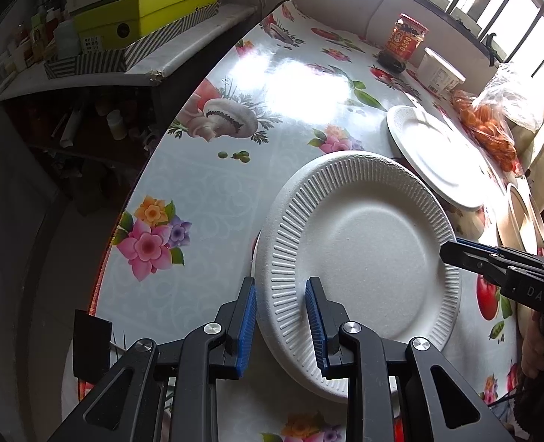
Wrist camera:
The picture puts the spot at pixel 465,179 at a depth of 24.2 cm.
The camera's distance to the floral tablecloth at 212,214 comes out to 15.4 cm.
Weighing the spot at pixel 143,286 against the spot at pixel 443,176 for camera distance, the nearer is the spot at pixel 143,286.
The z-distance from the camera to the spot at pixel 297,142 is 19.7 cm.
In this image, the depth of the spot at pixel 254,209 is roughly 16.2 cm.
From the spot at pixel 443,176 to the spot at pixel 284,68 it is 24.4 cm.
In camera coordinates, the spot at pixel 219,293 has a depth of 13.4 cm.
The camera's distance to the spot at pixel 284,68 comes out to 25.4 cm.
